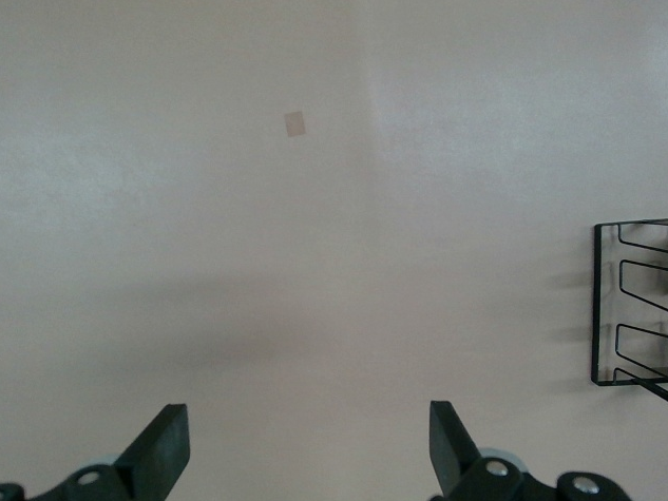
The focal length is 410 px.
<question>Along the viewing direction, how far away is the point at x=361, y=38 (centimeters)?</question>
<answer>Somewhere near 51.9 centimeters.</answer>
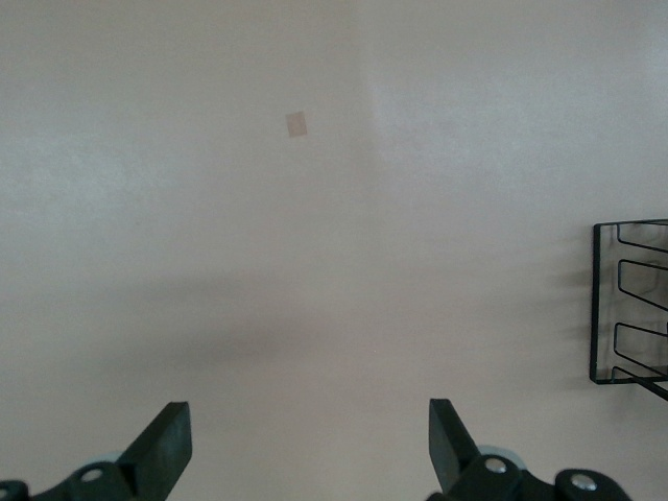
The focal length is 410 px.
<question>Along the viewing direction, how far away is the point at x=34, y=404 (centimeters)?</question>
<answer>Somewhere near 58.5 centimeters.</answer>
